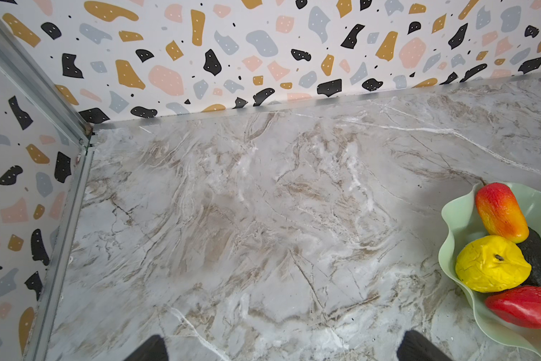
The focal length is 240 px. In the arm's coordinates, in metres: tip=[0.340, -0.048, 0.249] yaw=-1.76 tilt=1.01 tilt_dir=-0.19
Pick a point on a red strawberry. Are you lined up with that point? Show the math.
Red strawberry: at (526, 306)
Spot straight below the gripper: (279, 360)
Gap right in the picture: about 0.290 m
Gap up in the picture: about 0.048 m
Picture right, in the arm's axes = (cos(yaw), sin(yaw)) = (cos(-1.76), sin(-1.76)) = (-0.188, -0.982)
Picture up, in the arm's axes = (-sin(yaw), cos(yaw)) = (0.982, -0.188)
Move = gap right * picture right + gap up * picture up = 0.290 * (-0.188, -0.982) + 0.048 * (0.982, -0.188) = (-0.007, -0.294) m
New position = tip + move = (0.340, -0.048) + (-0.007, -0.294) = (0.333, -0.342) m
Distance to move = sqrt((-0.007)^2 + (-0.294)^2) = 0.294 m
Lined up (within 0.02 m)? 0.294 >= 0.02, so no
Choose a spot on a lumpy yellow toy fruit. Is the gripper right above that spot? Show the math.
Lumpy yellow toy fruit: at (493, 268)
Spot straight below the gripper: (279, 360)
Gap right in the picture: about 0.258 m
Gap up in the picture: about 0.087 m
Picture right, in the arm's axes = (cos(yaw), sin(yaw)) = (cos(-1.76), sin(-1.76)) = (-0.188, -0.982)
Picture up, in the arm's axes = (-sin(yaw), cos(yaw)) = (0.982, -0.188)
Move = gap right * picture right + gap up * picture up = 0.258 * (-0.188, -0.982) + 0.087 * (0.982, -0.188) = (0.037, -0.270) m
New position = tip + move = (0.340, -0.048) + (0.037, -0.270) = (0.377, -0.318) m
Distance to move = sqrt(0.037^2 + (-0.270)^2) = 0.273 m
Lined up (within 0.02 m)? 0.273 >= 0.02, so no
